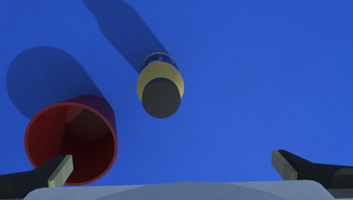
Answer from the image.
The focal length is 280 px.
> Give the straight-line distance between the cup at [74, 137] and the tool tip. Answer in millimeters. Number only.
257
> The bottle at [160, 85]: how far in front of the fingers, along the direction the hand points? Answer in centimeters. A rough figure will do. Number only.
9
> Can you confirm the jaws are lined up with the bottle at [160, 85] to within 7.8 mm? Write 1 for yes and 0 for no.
0
